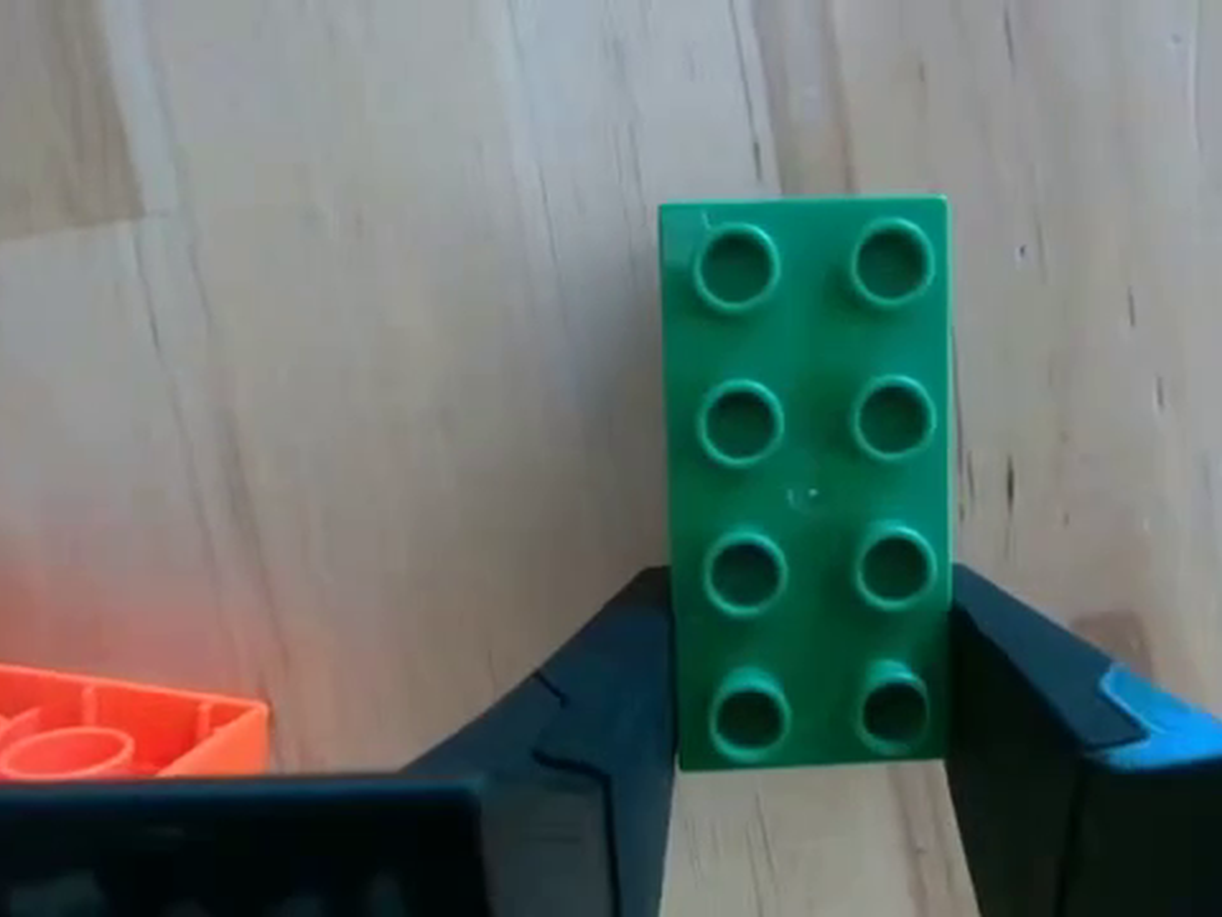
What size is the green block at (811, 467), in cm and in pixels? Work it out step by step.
Actual span ≈ 6.0 cm
Endpoints: (802, 198), (821, 764)
Apparent span = √((821 - 802)² + (764 - 198)²) = 566 px
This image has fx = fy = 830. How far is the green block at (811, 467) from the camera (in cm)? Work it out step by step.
Depth = focal length · actual span / apparent span = 830 · 6.0 / 566 = 8.8 cm
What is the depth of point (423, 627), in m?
0.111
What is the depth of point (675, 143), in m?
0.105
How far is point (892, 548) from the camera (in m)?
0.088
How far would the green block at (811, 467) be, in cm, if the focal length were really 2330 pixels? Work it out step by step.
Depth = focal length · actual span / apparent span = 2330 · 6.0 / 566 = 24.7 cm
